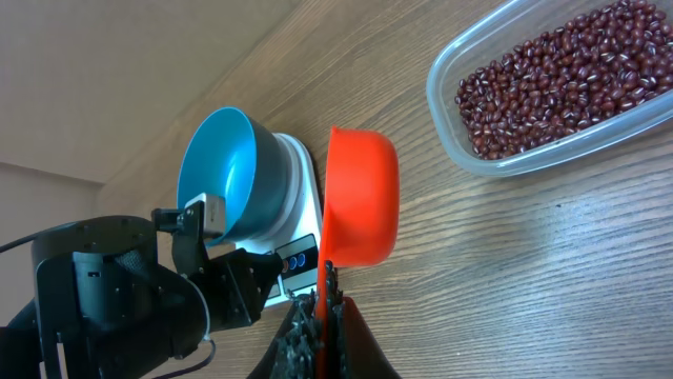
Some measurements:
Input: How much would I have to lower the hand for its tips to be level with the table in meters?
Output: The tips are 0.229 metres up.
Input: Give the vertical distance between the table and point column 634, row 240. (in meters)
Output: It's 0.000 metres up.
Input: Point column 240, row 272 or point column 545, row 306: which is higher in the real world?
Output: Point column 240, row 272 is higher.
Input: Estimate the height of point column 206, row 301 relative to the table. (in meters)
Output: Its height is 0.137 metres.
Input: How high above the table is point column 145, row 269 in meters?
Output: Its height is 0.204 metres.
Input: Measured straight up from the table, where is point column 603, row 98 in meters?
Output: Its height is 0.048 metres.
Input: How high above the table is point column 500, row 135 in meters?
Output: Its height is 0.046 metres.
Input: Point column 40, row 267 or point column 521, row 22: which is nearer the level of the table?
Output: It's point column 521, row 22.
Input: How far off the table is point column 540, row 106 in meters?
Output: It's 0.048 metres up.
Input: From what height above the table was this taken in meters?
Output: It's 0.307 metres up.
